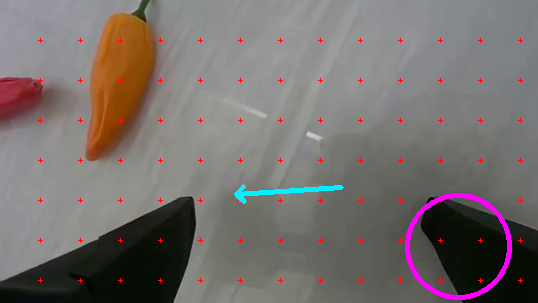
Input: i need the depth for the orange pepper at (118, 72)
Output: Roughly 12.4cm
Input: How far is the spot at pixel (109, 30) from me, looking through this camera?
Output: Roughly 12.3cm
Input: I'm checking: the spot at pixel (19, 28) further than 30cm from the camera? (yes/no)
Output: No
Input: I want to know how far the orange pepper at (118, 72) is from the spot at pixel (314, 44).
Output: Roughly 7.1cm
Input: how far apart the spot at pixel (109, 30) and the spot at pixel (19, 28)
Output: Roughly 5.5cm
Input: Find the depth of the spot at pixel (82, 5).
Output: Roughly 14.0cm
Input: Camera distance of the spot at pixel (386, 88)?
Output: Roughly 11.2cm
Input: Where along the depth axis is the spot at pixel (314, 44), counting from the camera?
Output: Roughly 11.8cm
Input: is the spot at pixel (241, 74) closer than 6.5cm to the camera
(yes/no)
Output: No
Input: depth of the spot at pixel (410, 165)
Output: Roughly 10.9cm
